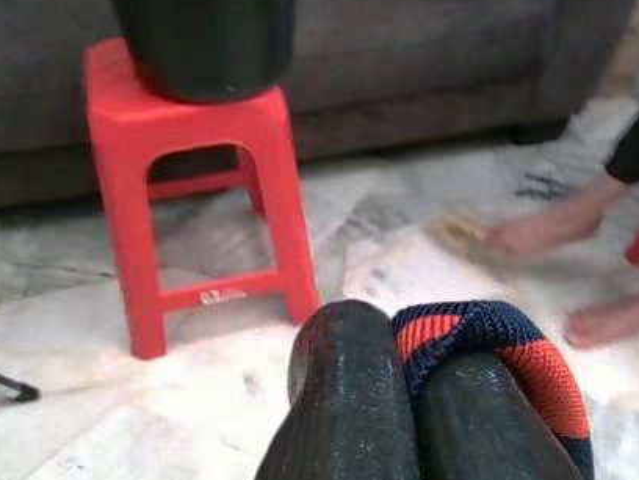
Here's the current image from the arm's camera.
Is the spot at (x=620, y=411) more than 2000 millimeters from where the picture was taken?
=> no
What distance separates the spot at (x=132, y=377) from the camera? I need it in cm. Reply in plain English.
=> The spot at (x=132, y=377) is at a depth of 103.4 centimeters.
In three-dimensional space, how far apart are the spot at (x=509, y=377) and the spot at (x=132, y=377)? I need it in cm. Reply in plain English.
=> The direct distance between the spot at (x=509, y=377) and the spot at (x=132, y=377) works out to 103.9 centimeters.
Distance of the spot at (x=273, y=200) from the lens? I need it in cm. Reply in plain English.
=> Seen from the camera, the spot at (x=273, y=200) lies at a depth of 99.0 centimeters.
